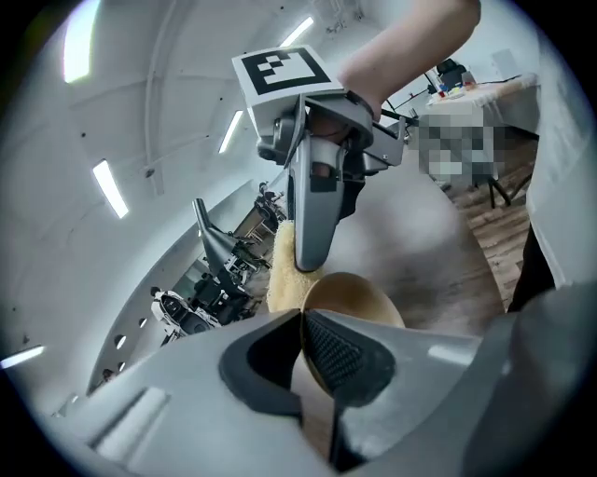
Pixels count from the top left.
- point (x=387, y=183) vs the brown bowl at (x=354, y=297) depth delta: 39 cm
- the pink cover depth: can't see any pink cover
